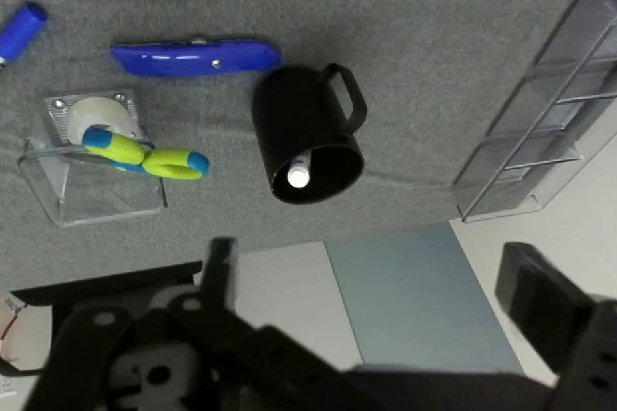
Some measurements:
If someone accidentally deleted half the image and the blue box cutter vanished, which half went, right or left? left
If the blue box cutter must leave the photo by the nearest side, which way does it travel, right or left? left
